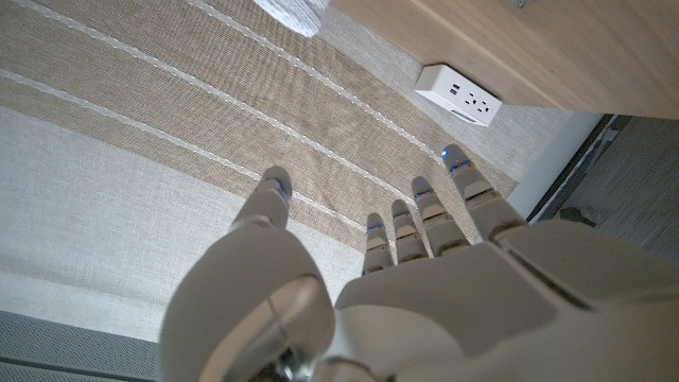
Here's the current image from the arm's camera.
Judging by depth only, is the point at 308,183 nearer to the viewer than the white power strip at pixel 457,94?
No.
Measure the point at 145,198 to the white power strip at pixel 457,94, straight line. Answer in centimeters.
60.5 cm.
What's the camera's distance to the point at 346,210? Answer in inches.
20.1 in.
